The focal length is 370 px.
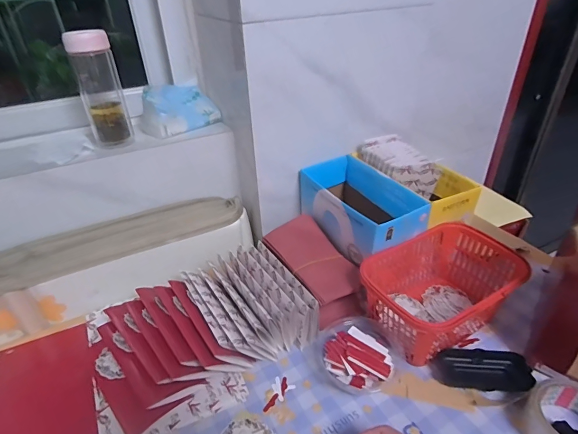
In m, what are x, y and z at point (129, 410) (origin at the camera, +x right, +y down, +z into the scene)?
(-0.203, 0.246, 0.468)

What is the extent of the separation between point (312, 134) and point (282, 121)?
7.0 cm

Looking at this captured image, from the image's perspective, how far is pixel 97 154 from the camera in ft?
2.08

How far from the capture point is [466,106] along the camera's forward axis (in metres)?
1.00

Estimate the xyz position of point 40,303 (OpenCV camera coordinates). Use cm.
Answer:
(-39.1, 13.5, 57.8)

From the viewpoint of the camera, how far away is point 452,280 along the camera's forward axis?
2.121ft

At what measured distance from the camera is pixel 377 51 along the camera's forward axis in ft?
2.17

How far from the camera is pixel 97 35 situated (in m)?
0.58

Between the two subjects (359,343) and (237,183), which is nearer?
(359,343)

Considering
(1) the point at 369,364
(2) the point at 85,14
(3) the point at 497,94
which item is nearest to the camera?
(1) the point at 369,364

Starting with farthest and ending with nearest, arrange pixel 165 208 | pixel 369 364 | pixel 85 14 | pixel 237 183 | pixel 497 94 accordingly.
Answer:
pixel 497 94, pixel 85 14, pixel 237 183, pixel 165 208, pixel 369 364

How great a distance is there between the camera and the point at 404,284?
0.62 m

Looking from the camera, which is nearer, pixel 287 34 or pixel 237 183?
pixel 287 34

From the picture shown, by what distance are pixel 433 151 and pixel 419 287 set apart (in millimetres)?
496

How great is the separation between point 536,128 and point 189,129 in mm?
1275

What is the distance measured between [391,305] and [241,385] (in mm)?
230

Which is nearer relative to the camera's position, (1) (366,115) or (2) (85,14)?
(1) (366,115)

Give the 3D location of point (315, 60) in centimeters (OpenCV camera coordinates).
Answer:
(4.3, -26.0, 61.5)

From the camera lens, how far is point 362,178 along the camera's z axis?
69.9 centimetres

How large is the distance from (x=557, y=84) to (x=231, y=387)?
1422 millimetres

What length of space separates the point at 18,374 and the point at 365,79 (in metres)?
0.74

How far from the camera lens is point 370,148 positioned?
710 mm

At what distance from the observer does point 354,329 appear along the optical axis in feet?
1.76
